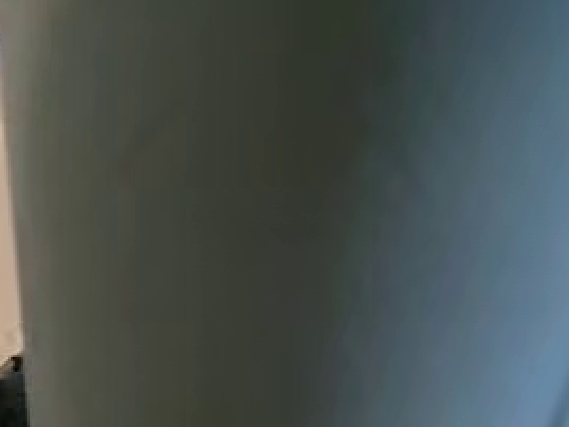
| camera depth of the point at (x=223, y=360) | 5.2 centimeters |
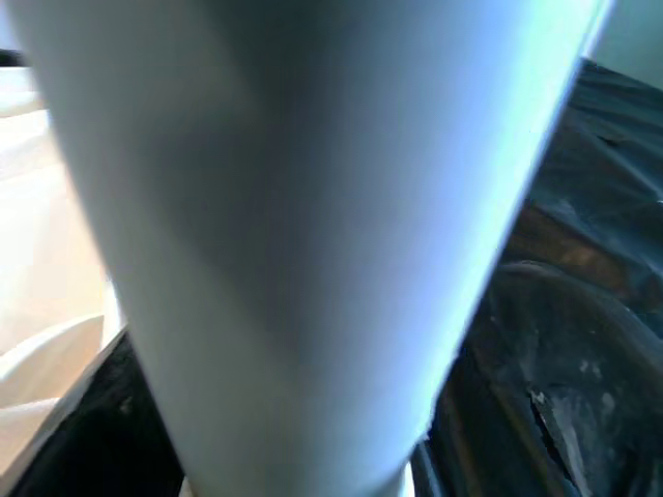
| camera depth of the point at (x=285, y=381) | 5.9 centimeters |
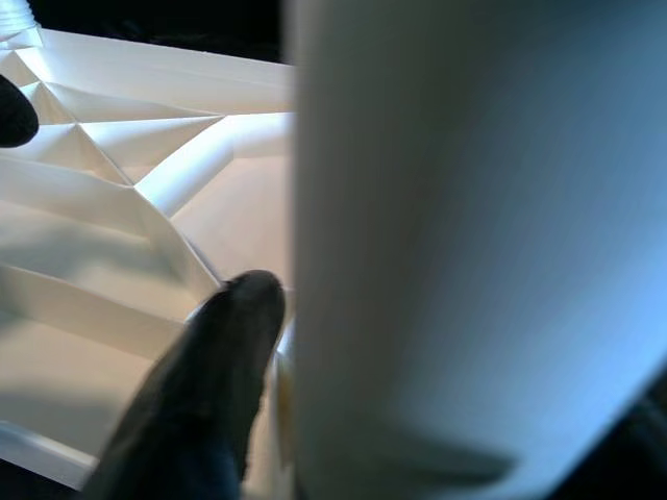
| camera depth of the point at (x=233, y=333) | 7.5 centimeters |
